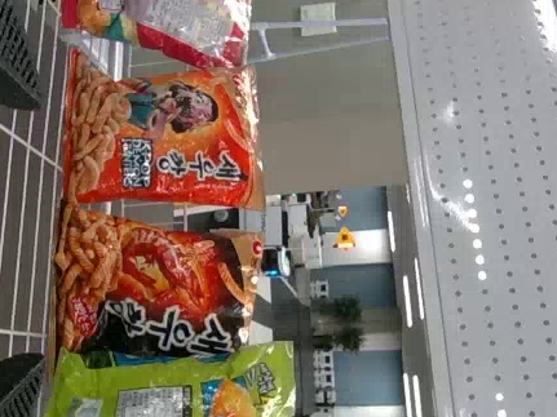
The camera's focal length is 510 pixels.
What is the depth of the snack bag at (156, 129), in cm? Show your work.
Actual size ≈ 20.2 cm
Edges: (65, 125), (256, 134)
Apparent size = √((256 - 65)² + (134 - 125)²) = 191 px
Depth = focal length × actual size / apparent size = 510 × 20.2 / 191 = 53.9 cm
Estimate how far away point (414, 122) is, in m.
0.55
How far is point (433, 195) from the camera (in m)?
0.53
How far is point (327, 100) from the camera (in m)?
1.70
